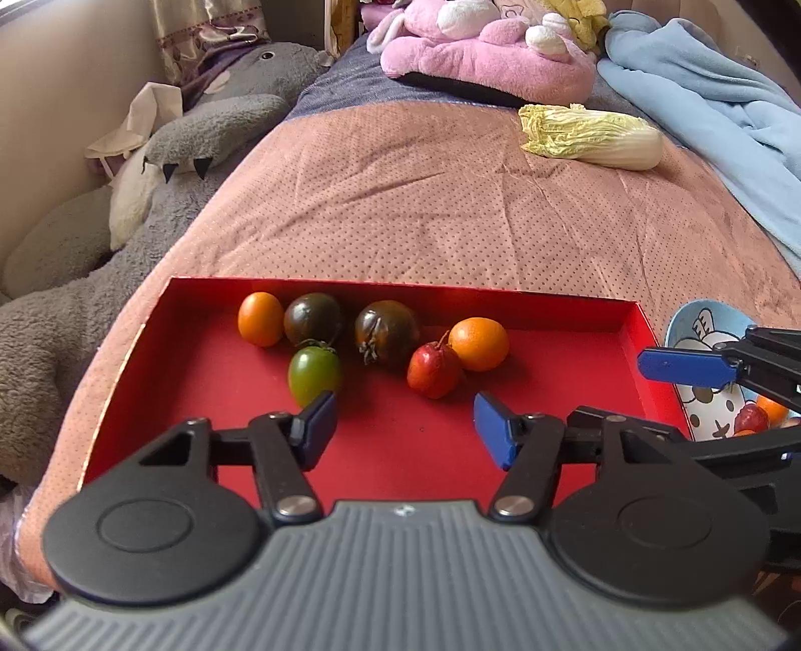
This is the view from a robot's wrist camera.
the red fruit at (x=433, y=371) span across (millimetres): 31
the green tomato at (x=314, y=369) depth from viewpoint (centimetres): 19
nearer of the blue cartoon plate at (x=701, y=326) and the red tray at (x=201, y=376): red tray
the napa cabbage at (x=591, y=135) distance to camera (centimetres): 39
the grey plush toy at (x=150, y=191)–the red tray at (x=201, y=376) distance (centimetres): 65
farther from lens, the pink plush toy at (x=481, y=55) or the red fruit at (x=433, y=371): pink plush toy
